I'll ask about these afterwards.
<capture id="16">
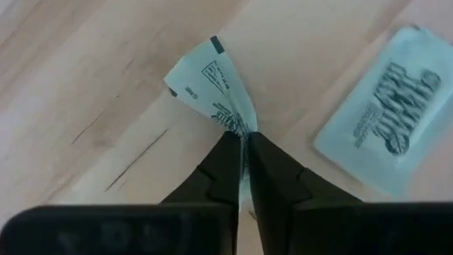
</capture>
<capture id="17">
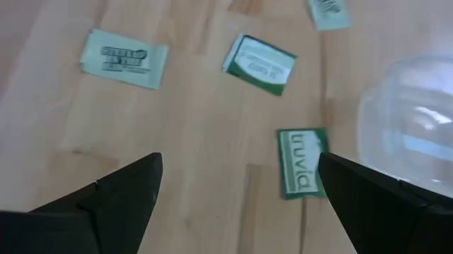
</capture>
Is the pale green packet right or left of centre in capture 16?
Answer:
Right
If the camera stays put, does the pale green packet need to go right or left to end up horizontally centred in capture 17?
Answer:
Right
